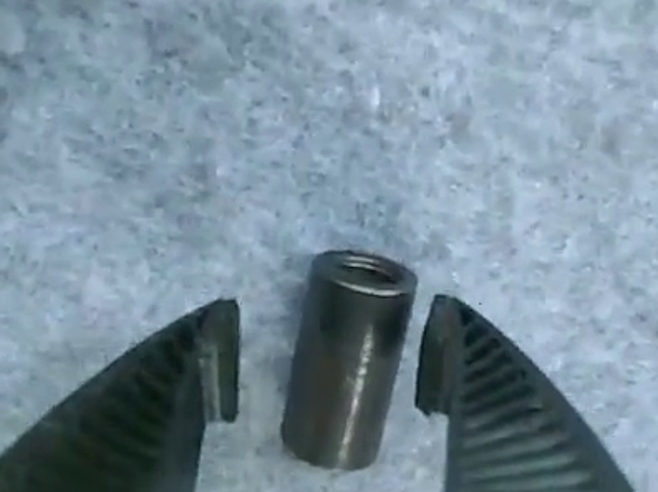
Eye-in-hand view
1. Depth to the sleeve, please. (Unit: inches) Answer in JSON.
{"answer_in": 4.5}
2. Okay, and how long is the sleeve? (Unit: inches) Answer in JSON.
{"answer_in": 1.4}
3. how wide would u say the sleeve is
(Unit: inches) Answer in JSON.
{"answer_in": 0.6}
